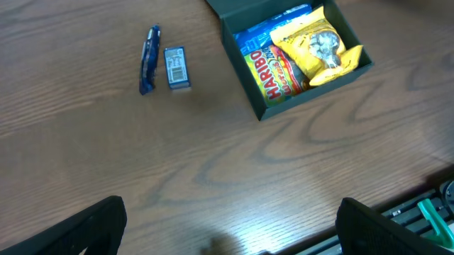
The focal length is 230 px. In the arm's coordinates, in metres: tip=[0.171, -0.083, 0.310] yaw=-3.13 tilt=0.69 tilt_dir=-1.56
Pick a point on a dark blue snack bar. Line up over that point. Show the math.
Dark blue snack bar: pixel (150, 50)
Going straight down, the gripper lands at: (226, 188)
Error right in the picture ≈ -0.149 m
Error up in the picture ≈ 0.255 m
Picture right, in the arm's axes = (cos(yaw), sin(yaw)) = (cos(-3.13), sin(-3.13)) = (-1.000, -0.012)
Picture up, in the arm's axes = (-sin(yaw), cos(yaw)) = (0.012, -1.000)
Move = error right · picture right + error up · picture up = -0.149 · (-1.000, -0.012) + 0.255 · (0.012, -1.000) = (0.152, -0.253) m
Target = tip + move = (0.171, -0.083) + (0.152, -0.253) = (0.323, -0.336) m
Distance to move = √(0.152² + (-0.253)²) = 0.295 m
Lined up already (within 0.02 m)? 0.295 ≥ 0.02, so no
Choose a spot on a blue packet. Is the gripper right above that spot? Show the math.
Blue packet: pixel (252, 39)
Going straight down, the gripper lands at: (226, 188)
Error right in the picture ≈ 0.045 m
Error up in the picture ≈ 0.272 m
Picture right, in the arm's axes = (cos(yaw), sin(yaw)) = (cos(-3.13), sin(-3.13)) = (-1.000, -0.012)
Picture up, in the arm's axes = (-sin(yaw), cos(yaw)) = (0.012, -1.000)
Move = error right · picture right + error up · picture up = 0.045 · (-1.000, -0.012) + 0.272 · (0.012, -1.000) = (-0.042, -0.273) m
Target = tip + move = (0.171, -0.083) + (-0.042, -0.273) = (0.129, -0.356) m
Distance to move = √((-0.042)² + (-0.273)²) = 0.276 m
Lined up (within 0.02 m)? 0.276 ≥ 0.02, so no
